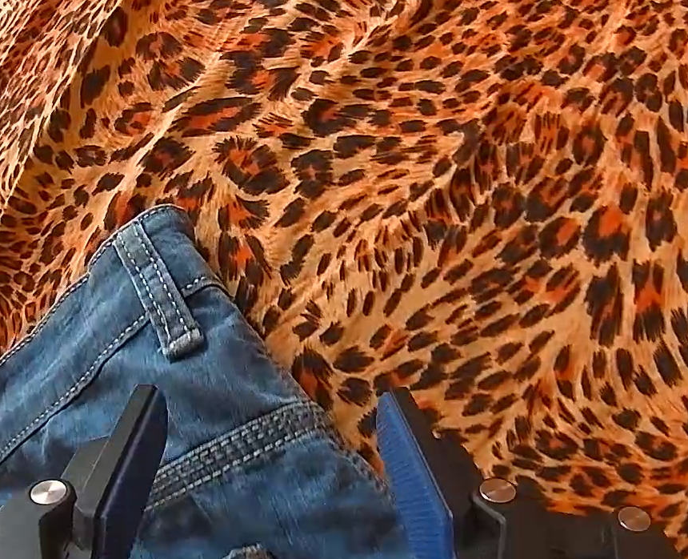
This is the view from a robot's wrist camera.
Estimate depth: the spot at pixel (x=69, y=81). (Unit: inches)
8.1

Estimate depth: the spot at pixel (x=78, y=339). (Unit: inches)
6.3

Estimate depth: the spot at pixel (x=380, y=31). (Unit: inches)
7.0

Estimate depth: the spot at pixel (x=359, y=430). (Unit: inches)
6.1

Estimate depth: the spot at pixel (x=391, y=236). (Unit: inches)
6.5

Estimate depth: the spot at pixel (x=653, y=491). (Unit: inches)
4.9

